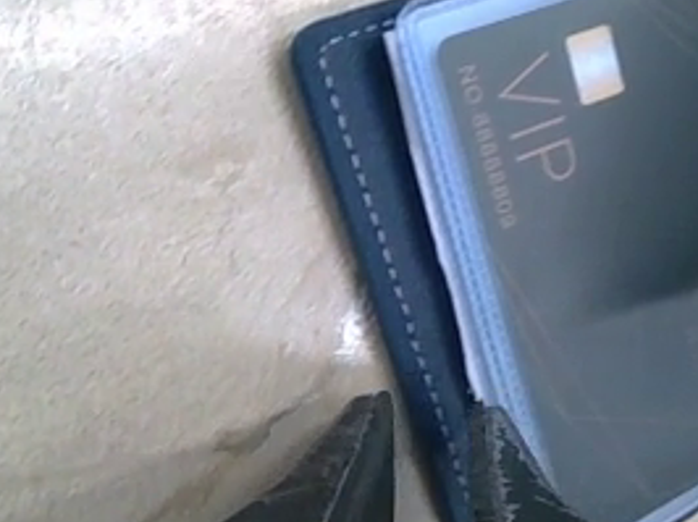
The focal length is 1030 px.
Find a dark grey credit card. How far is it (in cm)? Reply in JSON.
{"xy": [599, 103], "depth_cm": 16.2}
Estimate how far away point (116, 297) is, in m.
0.134
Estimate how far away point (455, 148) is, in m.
0.149
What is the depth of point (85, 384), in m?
0.133
